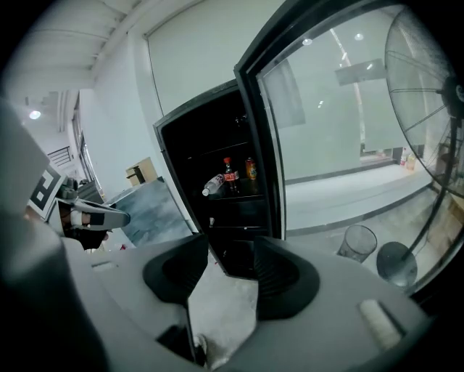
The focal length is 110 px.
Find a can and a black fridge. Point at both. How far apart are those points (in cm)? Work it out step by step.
Can: pixel (250, 163), depth ≈ 52.9 cm
Black fridge: pixel (193, 149), depth ≈ 48.7 cm
Gap across the image ≈ 27.4 cm
Depth gap = 52.9 − 48.7 = 4.2 cm
Total distance = √(gap across the image² + depth gap²) = √(27.4² + 4.2²) = 27.7 cm
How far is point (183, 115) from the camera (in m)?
0.297
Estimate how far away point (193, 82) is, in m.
0.652
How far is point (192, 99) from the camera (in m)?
0.266
